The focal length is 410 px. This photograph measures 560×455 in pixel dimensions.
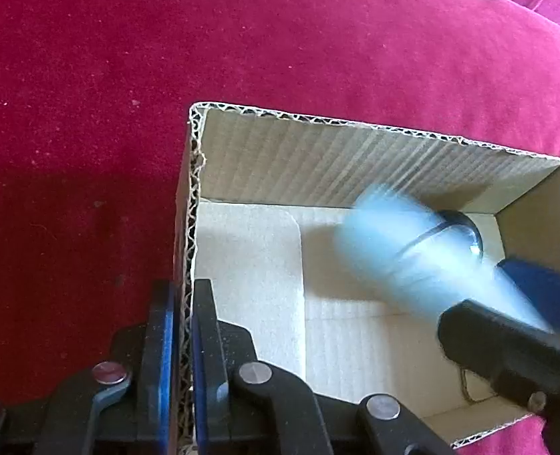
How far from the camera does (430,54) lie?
290mm

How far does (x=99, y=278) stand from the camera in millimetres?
160

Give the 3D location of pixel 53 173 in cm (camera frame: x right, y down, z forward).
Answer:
(-10.6, -2.5, 17.0)

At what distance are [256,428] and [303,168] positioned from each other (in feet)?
0.374

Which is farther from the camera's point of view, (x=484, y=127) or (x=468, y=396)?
(x=484, y=127)

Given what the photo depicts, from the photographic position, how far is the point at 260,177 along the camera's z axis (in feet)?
0.564

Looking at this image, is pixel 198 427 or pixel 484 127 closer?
pixel 198 427

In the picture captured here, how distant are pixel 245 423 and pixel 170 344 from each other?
3.1 cm

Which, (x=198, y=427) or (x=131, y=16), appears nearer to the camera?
(x=198, y=427)

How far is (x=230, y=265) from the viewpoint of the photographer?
0.179 metres

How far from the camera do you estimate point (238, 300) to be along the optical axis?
174 millimetres

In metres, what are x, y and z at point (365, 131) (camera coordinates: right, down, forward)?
(0.033, -0.034, 0.147)

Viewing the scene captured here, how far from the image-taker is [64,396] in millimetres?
67

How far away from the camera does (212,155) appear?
0.504ft

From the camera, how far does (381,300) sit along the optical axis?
0.196 m

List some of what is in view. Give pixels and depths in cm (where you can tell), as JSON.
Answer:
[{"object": "open cardboard box", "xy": [352, 145], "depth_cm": 15.5}, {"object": "pale blue bottle", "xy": [412, 252]}]

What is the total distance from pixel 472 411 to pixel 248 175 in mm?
163

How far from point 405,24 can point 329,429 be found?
0.315m
